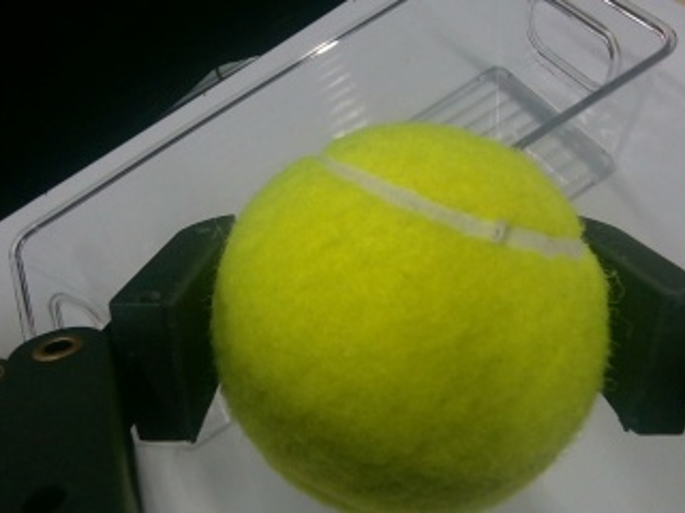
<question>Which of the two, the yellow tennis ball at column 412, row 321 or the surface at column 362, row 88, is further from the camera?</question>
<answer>surface at column 362, row 88</answer>
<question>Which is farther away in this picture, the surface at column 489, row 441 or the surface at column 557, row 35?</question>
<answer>surface at column 557, row 35</answer>
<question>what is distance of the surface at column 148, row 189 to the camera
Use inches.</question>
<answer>11.0</answer>
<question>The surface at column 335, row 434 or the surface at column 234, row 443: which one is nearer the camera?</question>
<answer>surface at column 335, row 434</answer>
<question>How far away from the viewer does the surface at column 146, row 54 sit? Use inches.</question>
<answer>43.2</answer>
